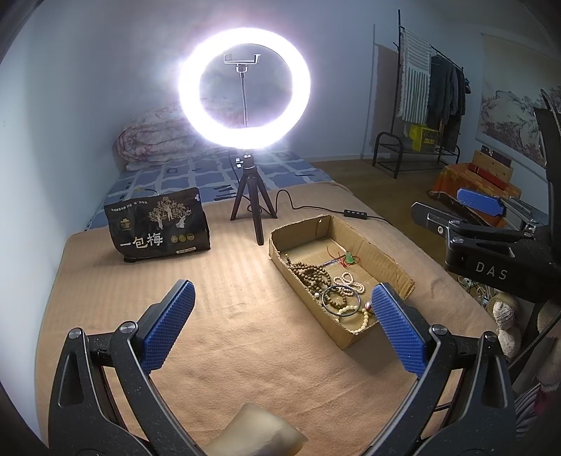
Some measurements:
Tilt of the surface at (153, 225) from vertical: 11°
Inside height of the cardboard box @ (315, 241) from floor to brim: 55mm
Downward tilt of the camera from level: 35°
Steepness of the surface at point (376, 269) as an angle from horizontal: 77°
